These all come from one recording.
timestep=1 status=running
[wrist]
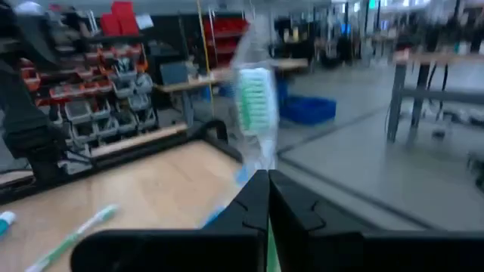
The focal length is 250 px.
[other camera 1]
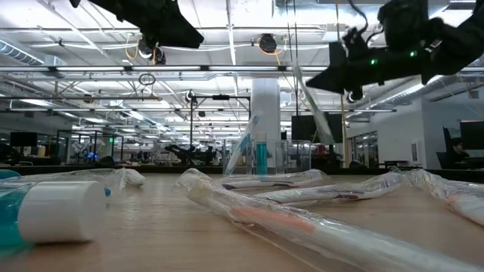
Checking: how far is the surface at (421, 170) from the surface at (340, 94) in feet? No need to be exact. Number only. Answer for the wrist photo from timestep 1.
8
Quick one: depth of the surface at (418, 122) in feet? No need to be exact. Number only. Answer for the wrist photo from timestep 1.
9
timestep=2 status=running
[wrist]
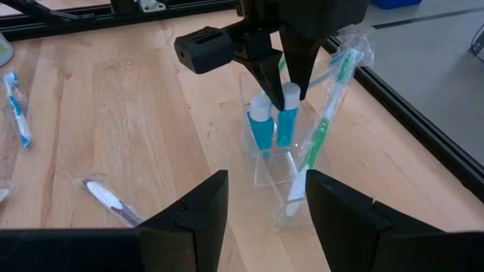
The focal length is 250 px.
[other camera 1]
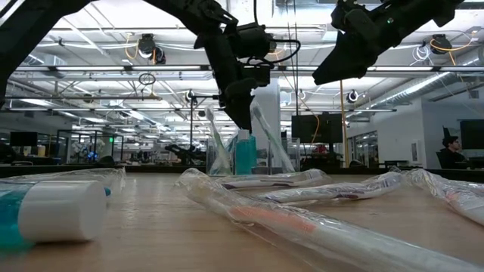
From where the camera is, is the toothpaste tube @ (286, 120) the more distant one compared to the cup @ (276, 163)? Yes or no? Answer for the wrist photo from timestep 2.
no
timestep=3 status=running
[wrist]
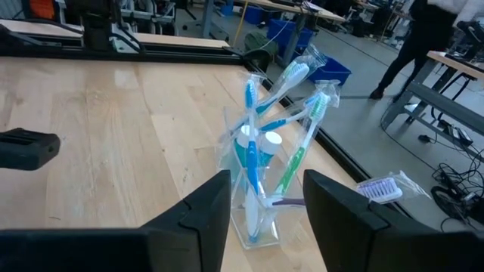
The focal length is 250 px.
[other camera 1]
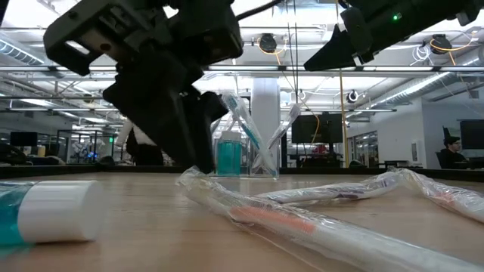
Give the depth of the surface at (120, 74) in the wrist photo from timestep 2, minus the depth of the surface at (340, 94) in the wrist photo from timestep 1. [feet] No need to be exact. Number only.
-12
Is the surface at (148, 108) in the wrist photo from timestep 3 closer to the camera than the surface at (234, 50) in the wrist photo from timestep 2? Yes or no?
no
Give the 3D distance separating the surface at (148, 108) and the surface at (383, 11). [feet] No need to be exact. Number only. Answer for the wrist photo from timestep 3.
21
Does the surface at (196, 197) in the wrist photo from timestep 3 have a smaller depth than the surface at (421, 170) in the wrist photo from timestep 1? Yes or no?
yes
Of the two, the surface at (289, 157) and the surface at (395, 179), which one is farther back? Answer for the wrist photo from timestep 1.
surface at (289, 157)
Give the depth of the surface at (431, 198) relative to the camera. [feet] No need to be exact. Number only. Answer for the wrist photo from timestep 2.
1
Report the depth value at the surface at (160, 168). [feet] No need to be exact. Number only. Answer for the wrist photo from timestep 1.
2
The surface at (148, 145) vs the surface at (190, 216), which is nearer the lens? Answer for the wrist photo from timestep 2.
surface at (190, 216)
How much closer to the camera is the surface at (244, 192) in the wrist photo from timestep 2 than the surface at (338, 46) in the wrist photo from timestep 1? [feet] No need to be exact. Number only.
17
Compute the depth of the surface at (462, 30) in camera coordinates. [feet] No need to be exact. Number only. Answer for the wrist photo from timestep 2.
7
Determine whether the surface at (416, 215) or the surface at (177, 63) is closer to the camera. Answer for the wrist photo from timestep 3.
surface at (177, 63)
